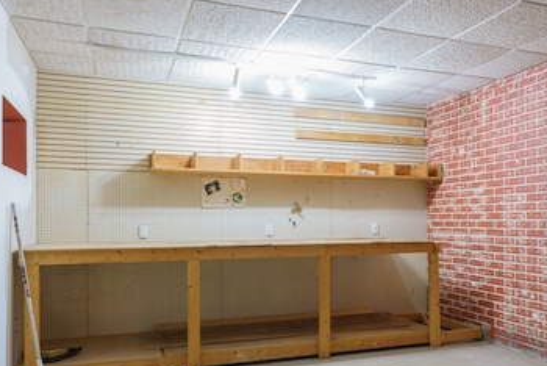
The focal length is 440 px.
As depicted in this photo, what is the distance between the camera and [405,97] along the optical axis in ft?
17.1

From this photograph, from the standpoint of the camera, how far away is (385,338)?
4145mm

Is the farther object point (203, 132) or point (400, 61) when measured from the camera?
point (203, 132)

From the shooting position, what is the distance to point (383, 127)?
5.49 m

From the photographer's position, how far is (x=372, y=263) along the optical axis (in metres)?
5.21

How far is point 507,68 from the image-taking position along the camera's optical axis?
166 inches

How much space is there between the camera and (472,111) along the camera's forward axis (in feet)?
16.1

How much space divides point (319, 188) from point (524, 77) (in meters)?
2.32

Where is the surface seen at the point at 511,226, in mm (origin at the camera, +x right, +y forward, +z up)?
(2348, 4266, -434)

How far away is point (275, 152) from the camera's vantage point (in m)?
5.06

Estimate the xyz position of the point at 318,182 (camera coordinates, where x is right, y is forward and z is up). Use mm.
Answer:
(524, 5157, -6)

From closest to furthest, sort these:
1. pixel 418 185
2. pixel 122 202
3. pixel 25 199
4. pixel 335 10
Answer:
pixel 335 10, pixel 25 199, pixel 122 202, pixel 418 185

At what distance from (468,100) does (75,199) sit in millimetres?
4319

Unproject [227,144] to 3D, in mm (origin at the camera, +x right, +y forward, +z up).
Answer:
(-508, 4881, 406)

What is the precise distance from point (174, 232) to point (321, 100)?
7.54ft

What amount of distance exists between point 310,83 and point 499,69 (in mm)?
1820

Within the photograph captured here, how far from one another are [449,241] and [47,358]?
14.2 feet

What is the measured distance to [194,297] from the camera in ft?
11.7

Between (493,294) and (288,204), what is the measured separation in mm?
2367

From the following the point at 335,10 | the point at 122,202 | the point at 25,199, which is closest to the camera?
the point at 335,10

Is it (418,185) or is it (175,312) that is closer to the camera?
(175,312)

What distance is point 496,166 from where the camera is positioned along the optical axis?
4512mm

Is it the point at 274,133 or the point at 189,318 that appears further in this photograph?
the point at 274,133
